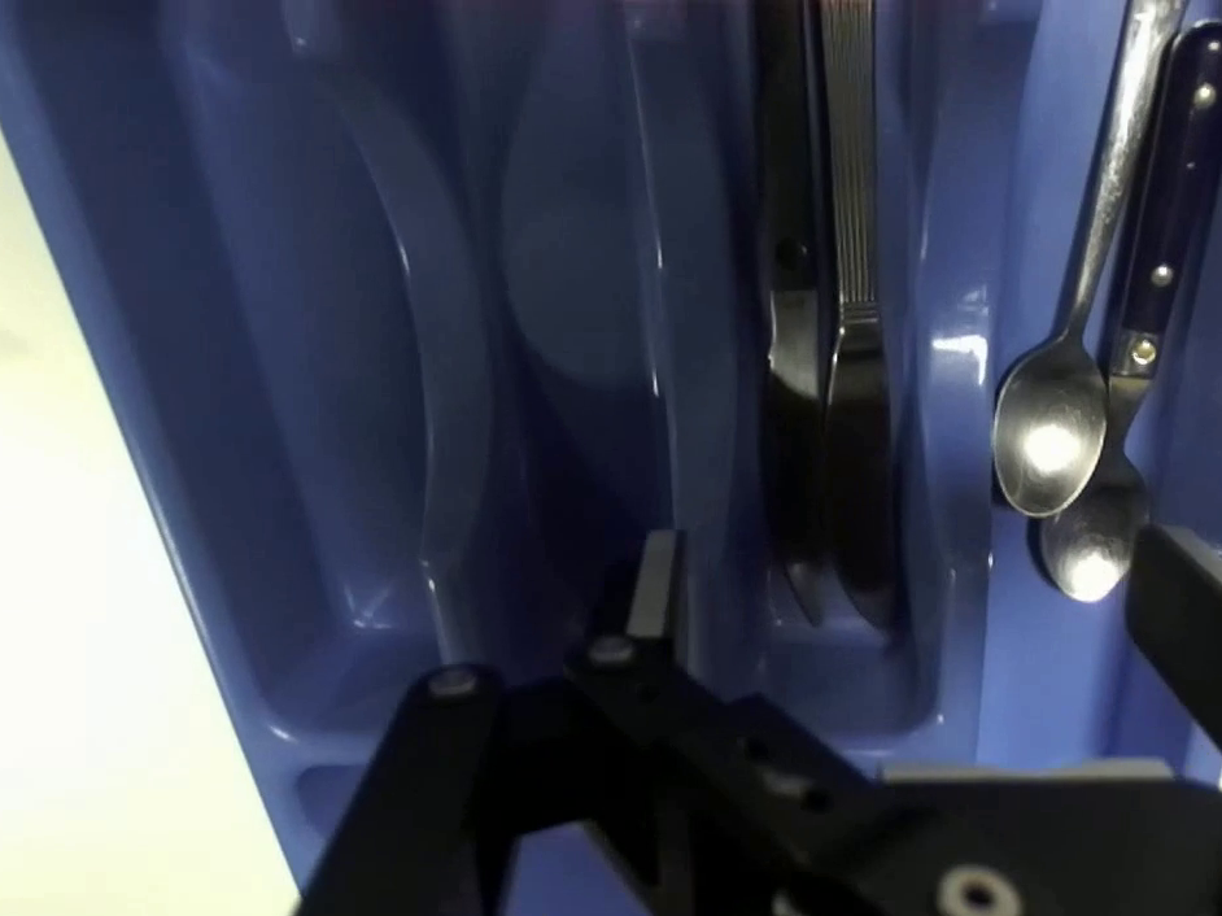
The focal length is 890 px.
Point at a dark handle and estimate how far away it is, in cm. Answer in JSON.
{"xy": [1201, 73], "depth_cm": 20.1}
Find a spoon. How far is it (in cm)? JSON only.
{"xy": [1052, 417], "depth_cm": 24.0}
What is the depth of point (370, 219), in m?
0.24
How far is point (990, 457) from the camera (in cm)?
23.3
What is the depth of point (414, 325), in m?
0.25
